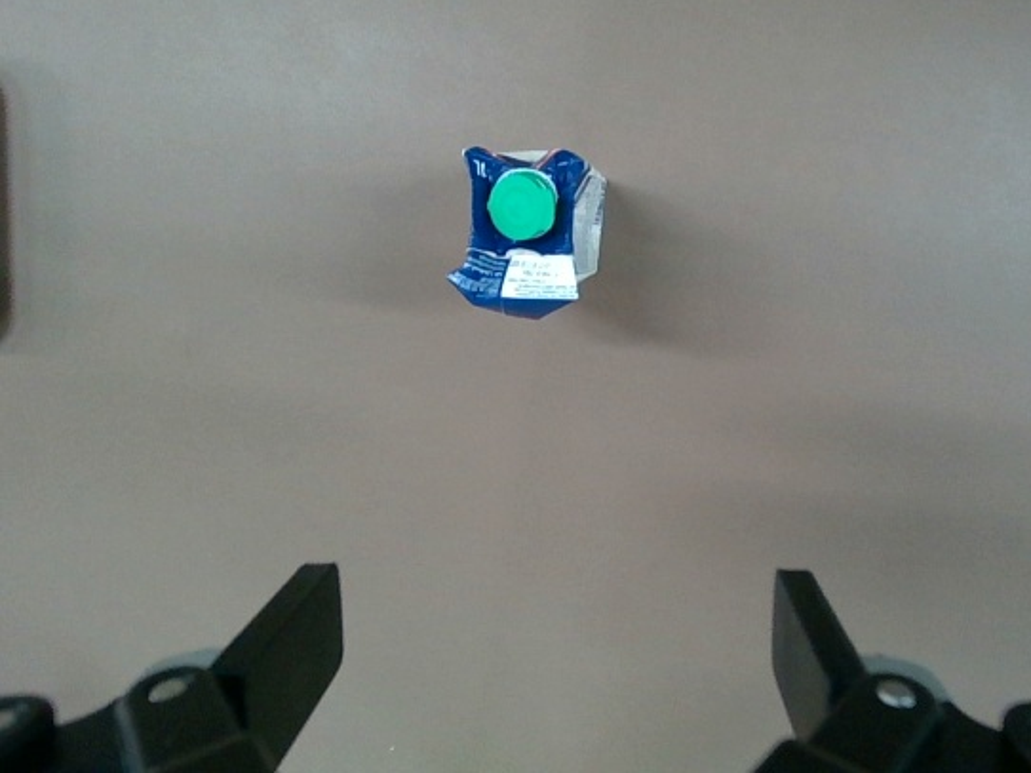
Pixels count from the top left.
Input: Let me know whether the green cap exceeds 0.56 in in width.
a: Yes
b: No
Output: a: Yes
